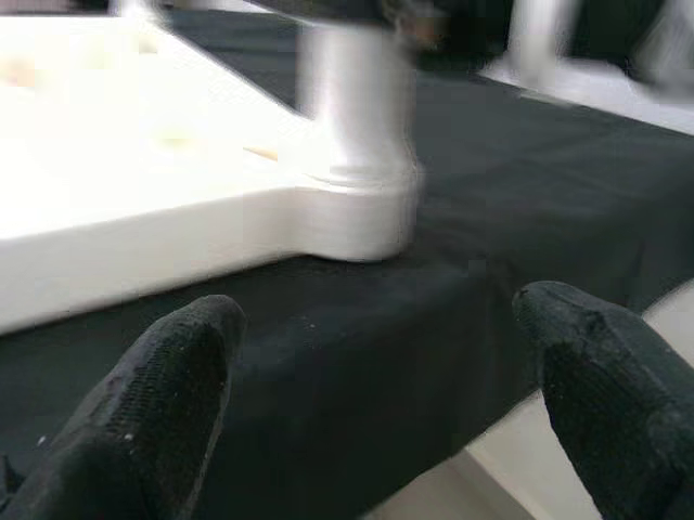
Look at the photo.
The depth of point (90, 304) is 16 centimeters.
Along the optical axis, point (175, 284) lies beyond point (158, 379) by 11 centimeters.
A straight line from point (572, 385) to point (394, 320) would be 10 centimeters long.
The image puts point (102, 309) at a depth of 17 centimeters.
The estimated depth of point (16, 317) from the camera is 15 centimeters.
